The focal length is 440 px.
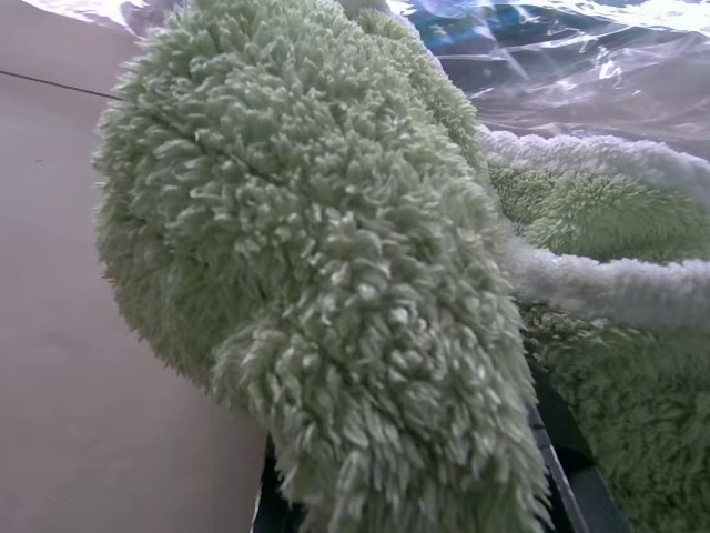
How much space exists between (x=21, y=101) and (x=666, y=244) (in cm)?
23.3

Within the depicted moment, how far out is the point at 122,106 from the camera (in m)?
0.062

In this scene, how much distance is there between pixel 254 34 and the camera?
0.208ft

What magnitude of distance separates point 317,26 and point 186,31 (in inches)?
0.76

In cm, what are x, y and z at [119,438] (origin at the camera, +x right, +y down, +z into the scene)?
(-5.4, 4.0, 10.1)

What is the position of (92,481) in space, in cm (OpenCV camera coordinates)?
(-5.7, 4.7, 9.5)

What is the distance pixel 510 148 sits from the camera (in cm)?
10.1

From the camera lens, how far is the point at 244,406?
5.6cm

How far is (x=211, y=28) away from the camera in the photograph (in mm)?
63

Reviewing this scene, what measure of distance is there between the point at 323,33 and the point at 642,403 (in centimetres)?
7.9

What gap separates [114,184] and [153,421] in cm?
6.6

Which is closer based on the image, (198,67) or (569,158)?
(198,67)

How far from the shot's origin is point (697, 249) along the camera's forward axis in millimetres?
78

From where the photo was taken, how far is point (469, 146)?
8.2 centimetres

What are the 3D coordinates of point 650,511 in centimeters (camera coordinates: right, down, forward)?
(5.0, 4.0, 7.1)

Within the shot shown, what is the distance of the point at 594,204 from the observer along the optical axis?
87 millimetres

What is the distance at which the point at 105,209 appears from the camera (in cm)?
6.3

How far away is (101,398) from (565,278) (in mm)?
107

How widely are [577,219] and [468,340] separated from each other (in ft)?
0.158

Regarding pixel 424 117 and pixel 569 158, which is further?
pixel 569 158
